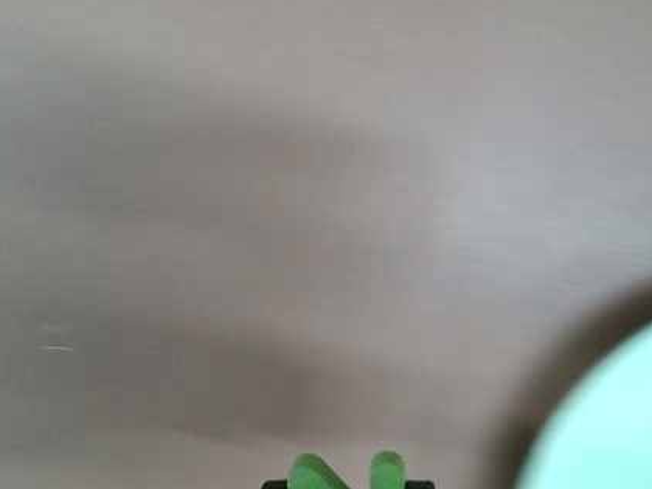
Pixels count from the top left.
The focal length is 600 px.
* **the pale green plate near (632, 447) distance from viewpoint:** 20.8 centimeters
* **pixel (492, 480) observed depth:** 21.8 centimeters
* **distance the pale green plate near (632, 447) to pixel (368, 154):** 14.6 centimeters
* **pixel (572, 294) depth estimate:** 21.1 centimeters
